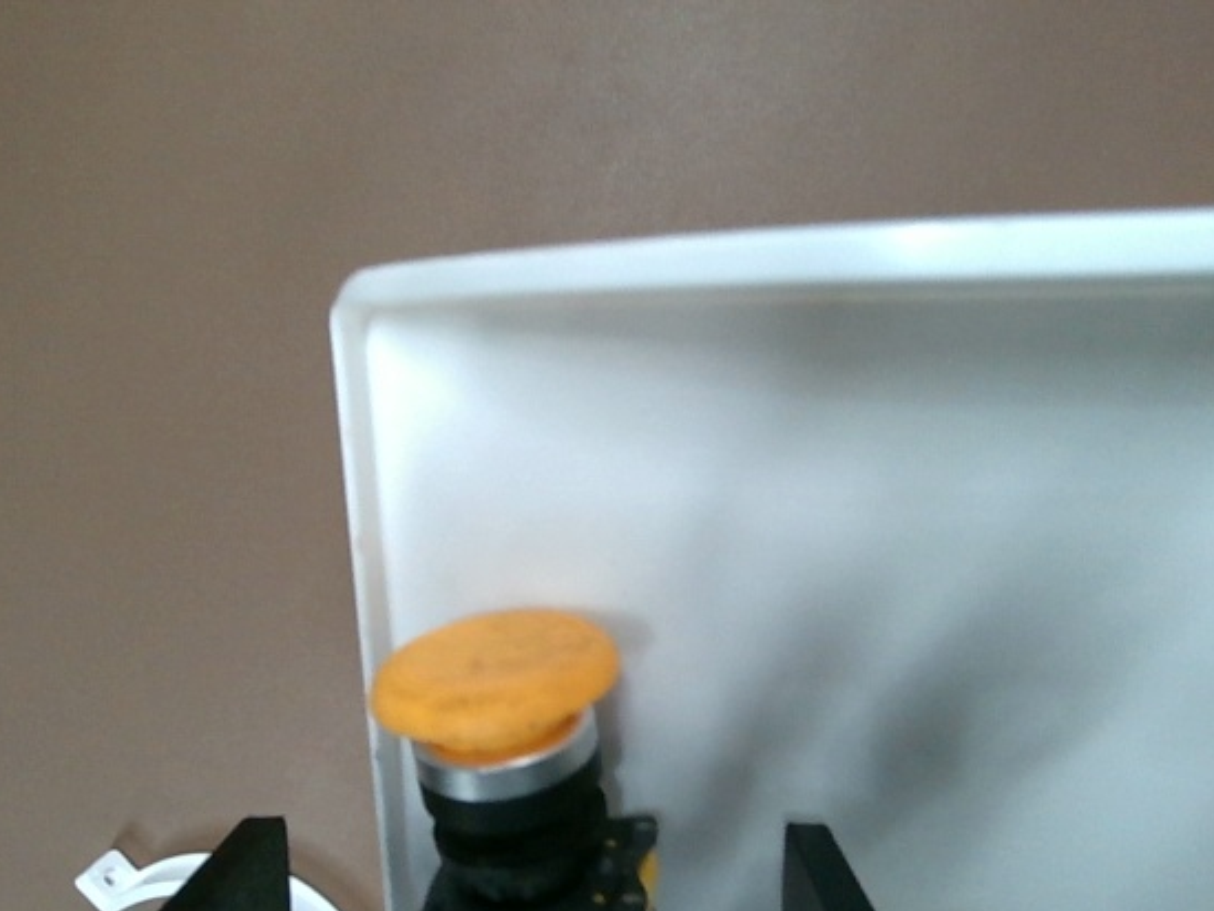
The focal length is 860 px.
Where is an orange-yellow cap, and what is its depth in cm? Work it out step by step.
Position in the image: (489, 686)
Endpoints: (377, 718), (618, 652)
Span in the image = sqrt((618 - 377)^2 + (718 - 652)^2) = 250 px
Actual span ≈ 4.1 cm
Distance from the camera = focal length * actual span / span in the image = 860 * 4.1 / 250 = 14.1 cm
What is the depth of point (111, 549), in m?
0.398
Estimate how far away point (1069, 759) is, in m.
0.154
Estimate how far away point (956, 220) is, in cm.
31.8
